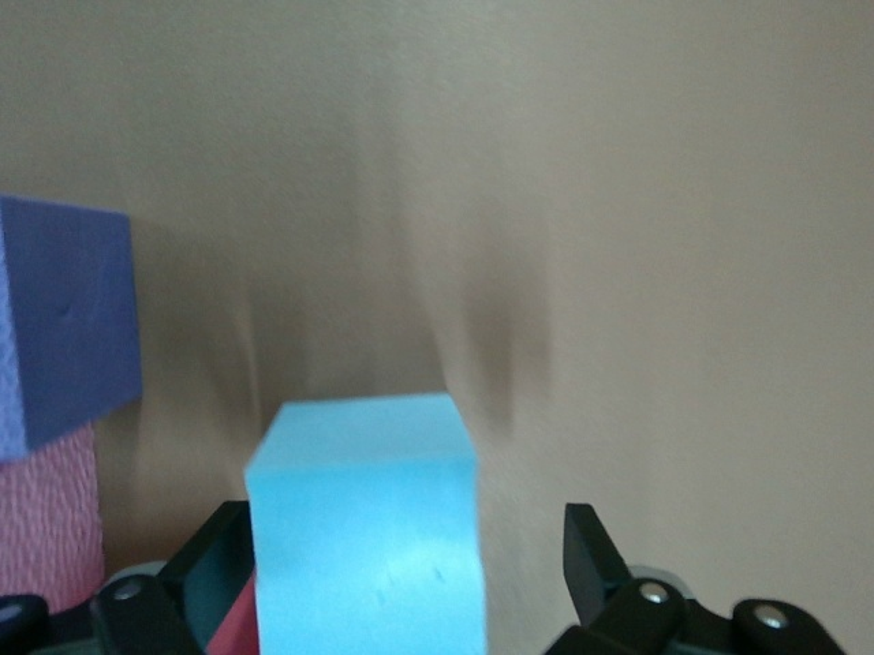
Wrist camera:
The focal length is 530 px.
Side of the pink block at (49, 517) the gripper is on (as seen in the image): right
To get the blue block at (362, 485) to the position of the pink block at (49, 517), move it in camera terms 0.098 meters to the left, 0.020 meters down and 0.033 meters forward.
